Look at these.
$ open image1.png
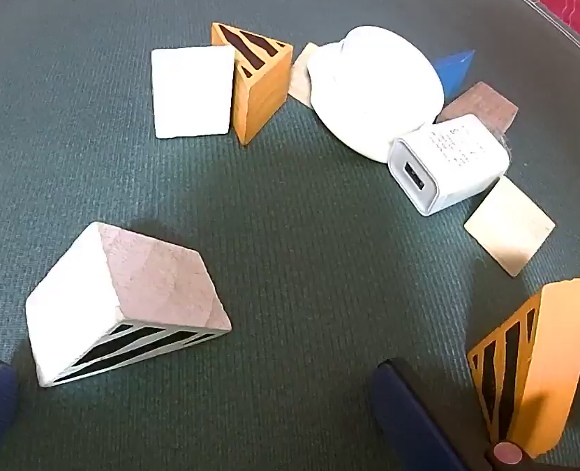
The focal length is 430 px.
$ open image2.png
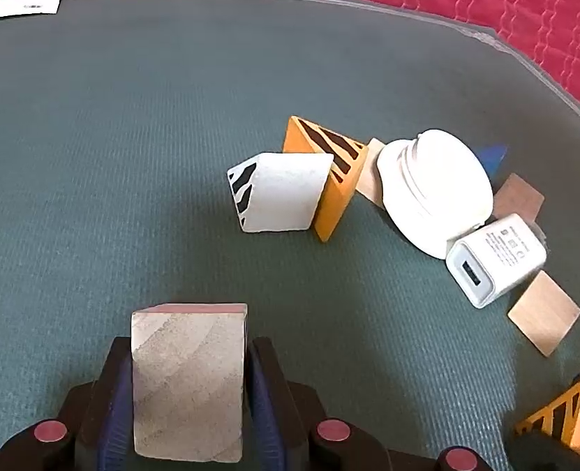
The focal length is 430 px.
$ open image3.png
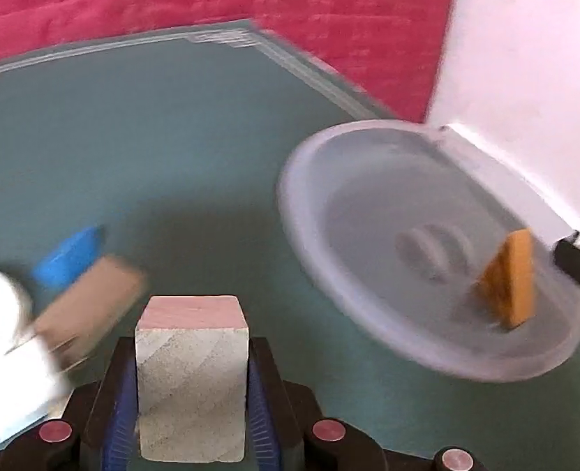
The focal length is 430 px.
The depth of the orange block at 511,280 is 246 mm.
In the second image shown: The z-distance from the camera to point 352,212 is 206 mm.
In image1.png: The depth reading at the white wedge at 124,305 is 90 mm.
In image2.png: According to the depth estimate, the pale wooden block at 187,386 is 104 mm from the camera.
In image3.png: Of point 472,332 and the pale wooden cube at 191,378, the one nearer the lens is the pale wooden cube at 191,378.
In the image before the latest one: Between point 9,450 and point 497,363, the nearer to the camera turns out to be point 9,450.
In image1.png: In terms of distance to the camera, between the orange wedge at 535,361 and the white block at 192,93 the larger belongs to the white block.
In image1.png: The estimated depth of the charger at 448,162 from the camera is 153 mm.
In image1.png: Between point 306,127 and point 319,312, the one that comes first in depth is point 319,312.
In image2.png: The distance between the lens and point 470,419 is 143 mm.
